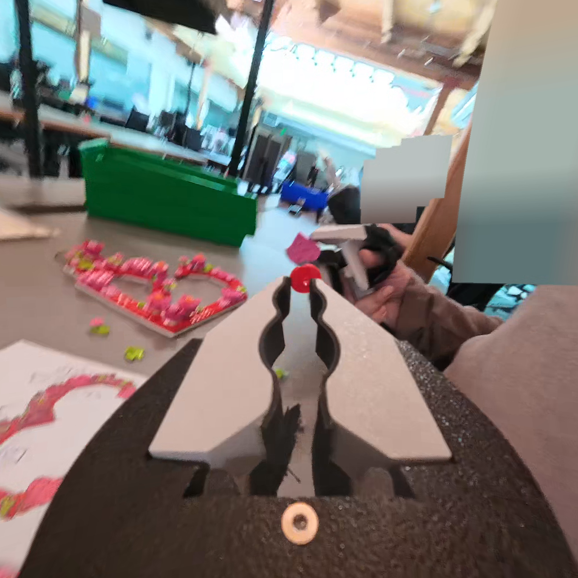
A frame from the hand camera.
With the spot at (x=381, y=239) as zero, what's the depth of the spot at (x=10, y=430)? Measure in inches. -5.2 inches.
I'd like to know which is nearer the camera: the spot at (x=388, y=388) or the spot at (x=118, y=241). The spot at (x=388, y=388).
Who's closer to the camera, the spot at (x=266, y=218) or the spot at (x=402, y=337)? The spot at (x=402, y=337).
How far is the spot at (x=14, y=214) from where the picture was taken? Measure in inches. 17.1 inches.
